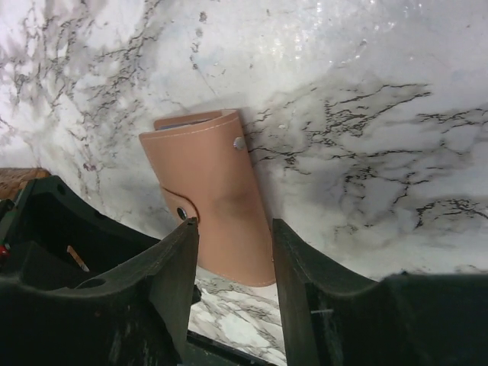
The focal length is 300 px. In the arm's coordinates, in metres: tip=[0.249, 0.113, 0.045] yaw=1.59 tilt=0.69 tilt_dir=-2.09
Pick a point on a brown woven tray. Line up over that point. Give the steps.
Brown woven tray: at (14, 178)
Spot straight below the gripper: (269, 194)
Gap right in the picture: about -0.344 m
Gap up in the picture: about -0.077 m, after correcting for the viewing angle (in raw pixels, the point is above the landing spot)
Picture right, in the arm's axes = (cos(yaw), sin(yaw)) = (cos(1.59), sin(1.59)) = (-0.019, 1.000)
Picture up, in the arm's axes = (-sin(yaw), cos(yaw)) = (-1.000, -0.019)
Move = gap right * picture right + gap up * picture up = -0.344 * (-0.019, 1.000) + (-0.077) * (-1.000, -0.019) = (0.084, -0.343) m
Target = tip + move = (0.249, 0.113) + (0.084, -0.343) = (0.333, -0.230) m
Length of the move = sqrt(0.084^2 + (-0.343)^2) = 0.353 m
Lined up already (within 0.02 m)? 0.353 >= 0.02, so no
